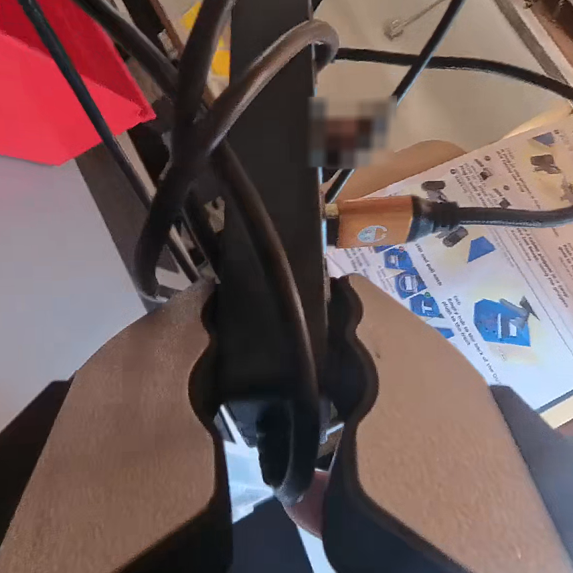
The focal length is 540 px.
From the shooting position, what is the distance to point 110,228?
21.64 inches

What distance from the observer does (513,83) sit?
471.5cm

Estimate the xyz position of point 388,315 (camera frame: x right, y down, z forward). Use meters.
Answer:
(0.021, 0.007, 0.111)

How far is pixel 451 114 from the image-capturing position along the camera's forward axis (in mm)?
4789

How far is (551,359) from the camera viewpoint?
0.556 meters

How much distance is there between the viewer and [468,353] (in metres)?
0.551

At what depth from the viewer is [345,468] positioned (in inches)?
2.98

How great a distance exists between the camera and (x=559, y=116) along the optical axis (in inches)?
28.22

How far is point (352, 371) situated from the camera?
100mm

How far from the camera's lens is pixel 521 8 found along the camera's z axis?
4.393m

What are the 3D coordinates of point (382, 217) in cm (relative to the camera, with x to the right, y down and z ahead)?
(2.5, -1.7, 14.2)
